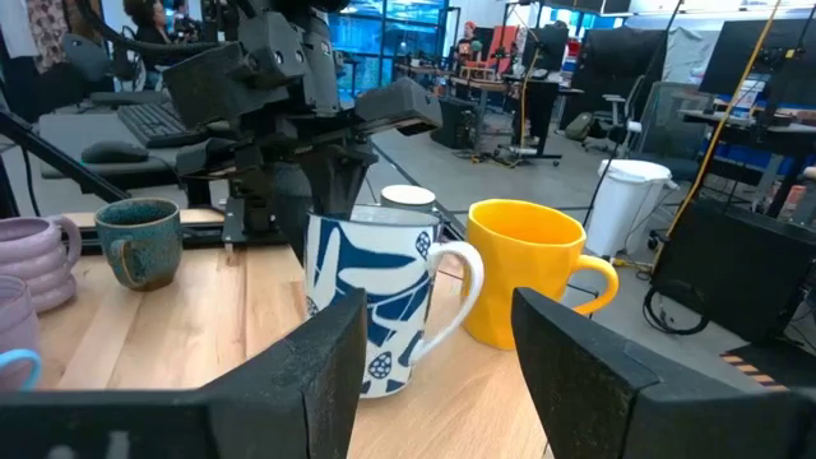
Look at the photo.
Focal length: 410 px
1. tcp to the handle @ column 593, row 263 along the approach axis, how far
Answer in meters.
0.173
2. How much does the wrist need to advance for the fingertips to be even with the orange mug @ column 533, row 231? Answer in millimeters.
227
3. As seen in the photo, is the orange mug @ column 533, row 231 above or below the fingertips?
above
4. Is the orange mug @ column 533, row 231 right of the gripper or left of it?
right
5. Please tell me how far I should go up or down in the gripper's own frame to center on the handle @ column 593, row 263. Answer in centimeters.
6.9 down
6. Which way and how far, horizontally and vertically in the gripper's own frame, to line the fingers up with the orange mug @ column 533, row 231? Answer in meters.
0.096 to the right, 0.065 down
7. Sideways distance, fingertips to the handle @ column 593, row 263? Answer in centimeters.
12.4 to the right
